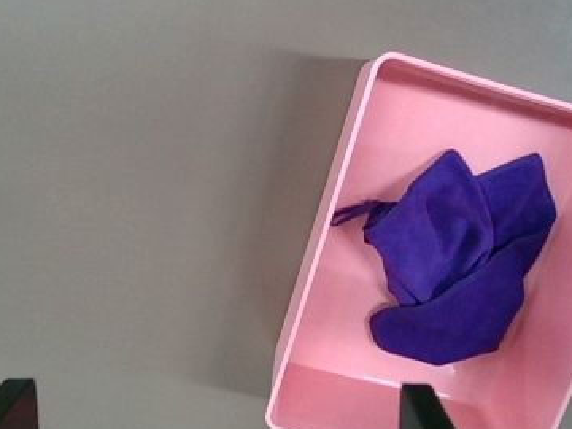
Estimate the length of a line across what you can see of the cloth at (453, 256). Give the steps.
True size ~ 16.9 cm
Edges: (386, 280), (553, 221)
Size in pixels = sqrt((553 - 386)**2 + (280 - 221)**2) = 177 px
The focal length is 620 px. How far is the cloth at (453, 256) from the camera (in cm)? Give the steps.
Distance = focal length * true size / size in pixels = 620 * 16.9 / 177 = 59.2 cm
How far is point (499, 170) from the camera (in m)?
0.56
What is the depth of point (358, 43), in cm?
53.8
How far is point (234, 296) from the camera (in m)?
0.59
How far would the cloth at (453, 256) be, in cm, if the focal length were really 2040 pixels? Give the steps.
Distance = focal length * true size / size in pixels = 2040 * 16.9 / 177 = 194.8 cm
